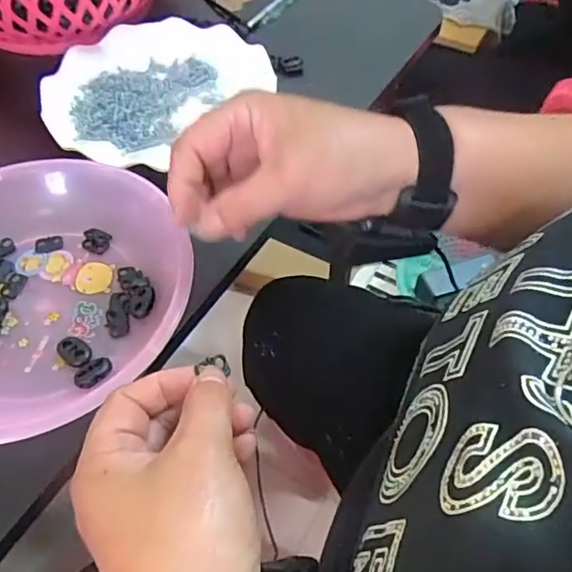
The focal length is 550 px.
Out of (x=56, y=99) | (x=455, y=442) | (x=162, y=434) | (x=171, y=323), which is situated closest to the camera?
(x=455, y=442)

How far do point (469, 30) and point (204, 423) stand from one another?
926 millimetres

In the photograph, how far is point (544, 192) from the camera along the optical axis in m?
0.30

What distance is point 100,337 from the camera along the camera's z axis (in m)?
0.34

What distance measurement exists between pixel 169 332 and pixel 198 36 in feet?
1.02

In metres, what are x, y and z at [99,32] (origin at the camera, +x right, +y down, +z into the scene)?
(-0.165, -0.225, 0.482)

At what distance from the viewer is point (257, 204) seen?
274mm

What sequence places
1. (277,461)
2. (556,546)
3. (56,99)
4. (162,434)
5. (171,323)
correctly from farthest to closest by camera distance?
(277,461) → (56,99) → (171,323) → (162,434) → (556,546)

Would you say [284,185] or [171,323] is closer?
[284,185]

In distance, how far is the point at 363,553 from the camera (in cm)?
20.5

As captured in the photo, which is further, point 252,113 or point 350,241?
point 350,241

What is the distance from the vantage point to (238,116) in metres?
0.28

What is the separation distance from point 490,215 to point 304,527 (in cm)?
76.8

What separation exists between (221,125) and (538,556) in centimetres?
22.6

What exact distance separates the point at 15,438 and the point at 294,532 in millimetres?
747

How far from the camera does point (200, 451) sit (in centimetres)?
21.0

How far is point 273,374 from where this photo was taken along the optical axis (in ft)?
1.92

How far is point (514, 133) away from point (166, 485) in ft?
0.85

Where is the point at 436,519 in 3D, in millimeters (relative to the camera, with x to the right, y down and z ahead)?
(46, 72, 170)

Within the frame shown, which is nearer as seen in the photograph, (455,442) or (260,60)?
(455,442)

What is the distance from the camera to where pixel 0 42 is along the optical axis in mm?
479

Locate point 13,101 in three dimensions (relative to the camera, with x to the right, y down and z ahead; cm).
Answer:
(-32.7, -22.2, 65.8)

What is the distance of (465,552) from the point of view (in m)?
0.15
